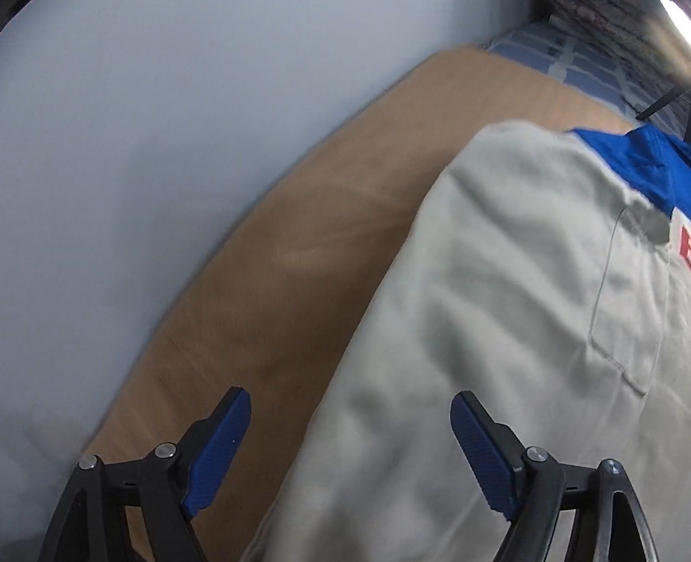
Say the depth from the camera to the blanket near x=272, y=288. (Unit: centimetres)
21.0 cm

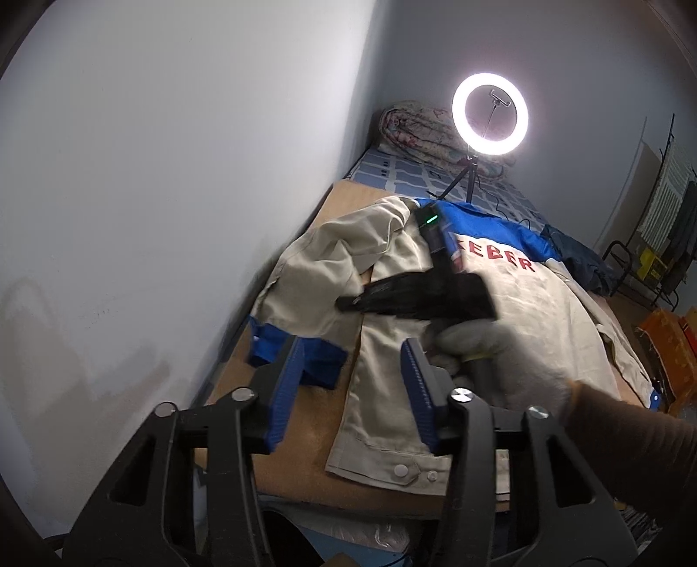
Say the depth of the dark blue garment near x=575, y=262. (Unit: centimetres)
59.4 cm

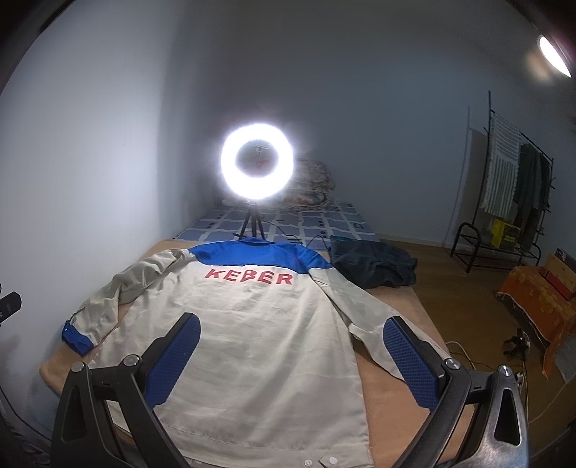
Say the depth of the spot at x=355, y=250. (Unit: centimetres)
73.7 cm

